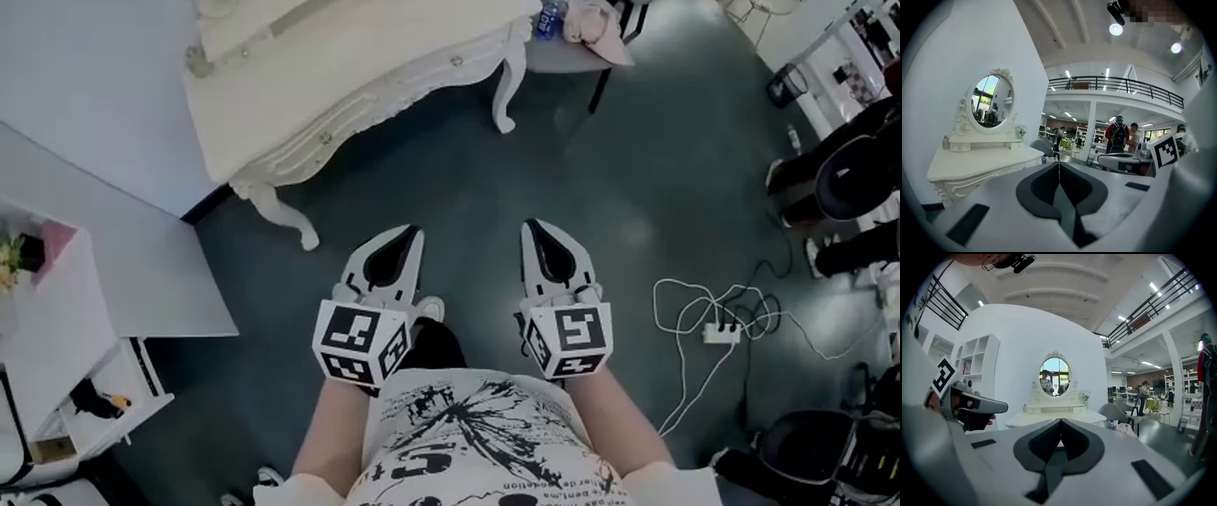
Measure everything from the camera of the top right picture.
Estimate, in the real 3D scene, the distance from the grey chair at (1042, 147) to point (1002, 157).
0.85 m
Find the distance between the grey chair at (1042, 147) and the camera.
1.35 m
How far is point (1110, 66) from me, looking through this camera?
3.13 m
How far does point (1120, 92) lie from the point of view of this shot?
2.20 m
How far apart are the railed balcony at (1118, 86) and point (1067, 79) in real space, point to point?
2.58 m
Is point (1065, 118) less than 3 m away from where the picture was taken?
nope
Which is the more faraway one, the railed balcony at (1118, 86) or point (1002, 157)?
the railed balcony at (1118, 86)
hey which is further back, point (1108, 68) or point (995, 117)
point (1108, 68)
